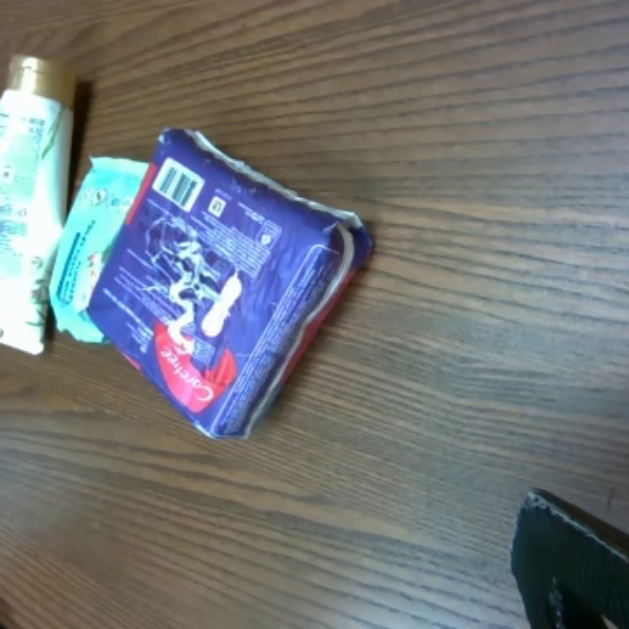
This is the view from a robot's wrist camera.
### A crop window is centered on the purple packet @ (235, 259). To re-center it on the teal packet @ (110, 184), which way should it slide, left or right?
Left

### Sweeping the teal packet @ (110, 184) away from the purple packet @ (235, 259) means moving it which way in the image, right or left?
Left

